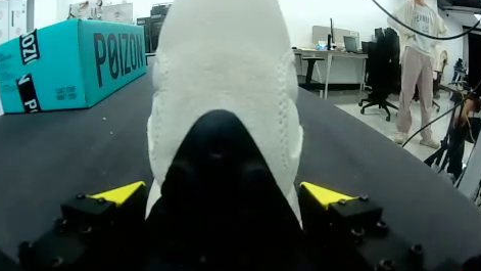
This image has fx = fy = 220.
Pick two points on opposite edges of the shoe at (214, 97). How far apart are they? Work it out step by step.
Actual size ≈ 5.6 cm
Edge pixels: (153, 96), (296, 100)
Size in pixels = √((296 - 153)² + (100 - 96)²) = 143 px
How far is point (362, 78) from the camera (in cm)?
327.2
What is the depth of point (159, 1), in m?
2.75
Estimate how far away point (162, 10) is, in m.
2.55
